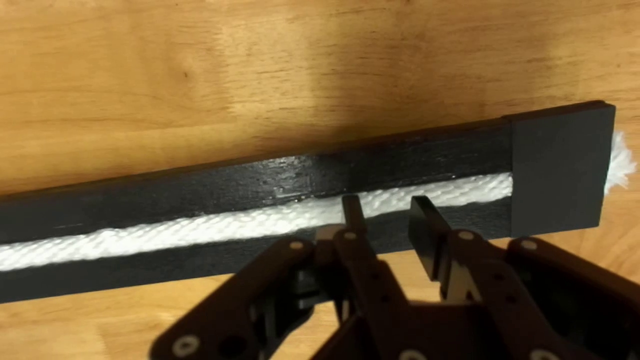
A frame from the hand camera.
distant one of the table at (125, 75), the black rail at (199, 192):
table
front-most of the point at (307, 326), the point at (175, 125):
point at (175, 125)
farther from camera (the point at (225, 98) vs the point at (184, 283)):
point at (184, 283)
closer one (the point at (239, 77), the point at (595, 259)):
point at (239, 77)
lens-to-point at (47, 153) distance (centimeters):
25.6
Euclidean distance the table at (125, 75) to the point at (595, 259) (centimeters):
35.5
